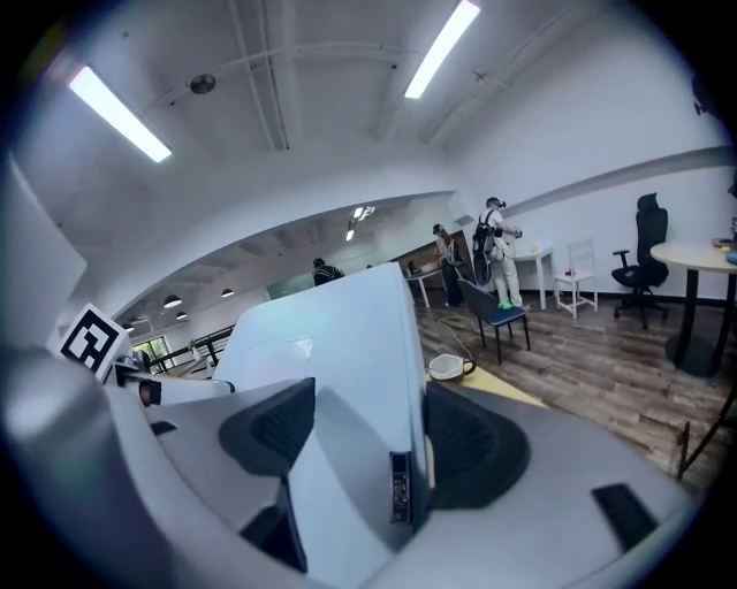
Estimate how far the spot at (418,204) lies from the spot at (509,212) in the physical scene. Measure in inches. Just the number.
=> 105.8
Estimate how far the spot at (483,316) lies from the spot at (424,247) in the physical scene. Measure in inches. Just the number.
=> 161.9
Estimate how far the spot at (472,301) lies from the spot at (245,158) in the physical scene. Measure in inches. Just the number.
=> 147.5
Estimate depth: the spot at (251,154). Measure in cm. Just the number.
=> 198.9
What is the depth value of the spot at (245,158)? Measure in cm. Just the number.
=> 197.0
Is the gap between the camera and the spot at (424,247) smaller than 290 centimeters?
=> no
